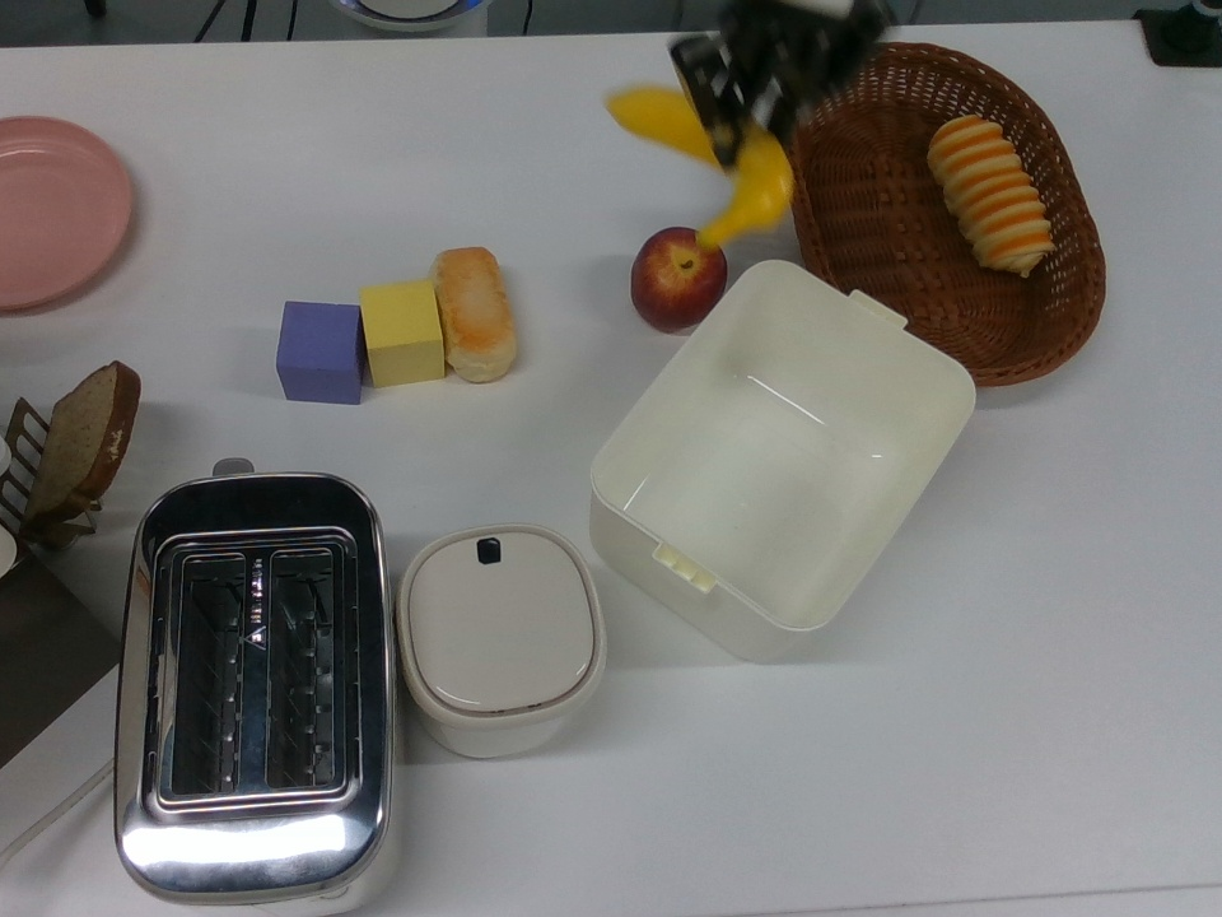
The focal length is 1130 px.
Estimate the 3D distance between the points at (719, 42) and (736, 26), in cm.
1.2
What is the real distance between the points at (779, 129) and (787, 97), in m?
0.022
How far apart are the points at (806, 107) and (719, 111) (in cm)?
6.0
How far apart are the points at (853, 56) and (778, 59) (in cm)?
6.7
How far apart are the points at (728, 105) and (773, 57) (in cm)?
5.5
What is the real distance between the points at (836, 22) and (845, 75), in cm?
8.7
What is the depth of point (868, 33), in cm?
65.4
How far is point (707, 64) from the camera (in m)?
0.635
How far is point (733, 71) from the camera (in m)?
0.666
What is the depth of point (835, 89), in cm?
67.8
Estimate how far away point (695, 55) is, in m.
0.630
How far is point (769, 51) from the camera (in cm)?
62.9
